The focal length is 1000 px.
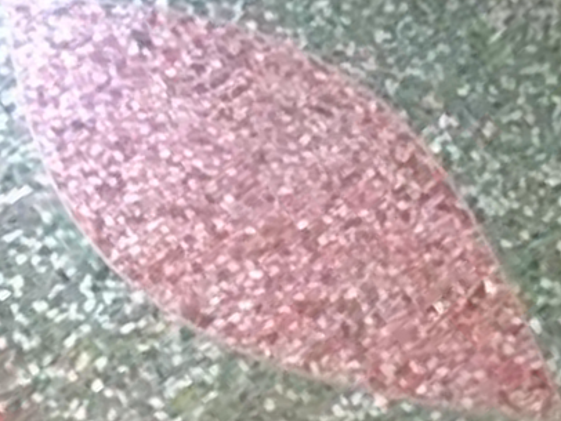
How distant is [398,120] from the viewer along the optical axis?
1345 millimetres

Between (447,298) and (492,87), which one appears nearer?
(447,298)

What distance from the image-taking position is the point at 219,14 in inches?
56.32

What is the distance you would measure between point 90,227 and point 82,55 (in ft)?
0.877

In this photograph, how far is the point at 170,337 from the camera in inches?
45.86

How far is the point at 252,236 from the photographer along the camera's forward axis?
1.236 m

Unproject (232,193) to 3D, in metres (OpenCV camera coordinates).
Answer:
(-0.060, -0.021, 1.269)

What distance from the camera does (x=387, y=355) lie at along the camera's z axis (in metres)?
1.159

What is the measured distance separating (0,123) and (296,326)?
0.482 meters

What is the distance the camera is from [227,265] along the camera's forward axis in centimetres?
120.9

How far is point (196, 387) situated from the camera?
1.134m

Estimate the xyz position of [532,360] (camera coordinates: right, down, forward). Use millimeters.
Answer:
(294, 176, 1157)

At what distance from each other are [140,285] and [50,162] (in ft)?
0.716

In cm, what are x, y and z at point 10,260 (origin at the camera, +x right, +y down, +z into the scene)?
(-32.6, 6.0, 120.7)

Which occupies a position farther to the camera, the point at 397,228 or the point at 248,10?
the point at 248,10

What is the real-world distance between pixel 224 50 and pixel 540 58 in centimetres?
44.3

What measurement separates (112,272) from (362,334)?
30.9cm

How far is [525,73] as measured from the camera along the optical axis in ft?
4.608

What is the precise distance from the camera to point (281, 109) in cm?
135.0

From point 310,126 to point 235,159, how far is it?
11.4 cm
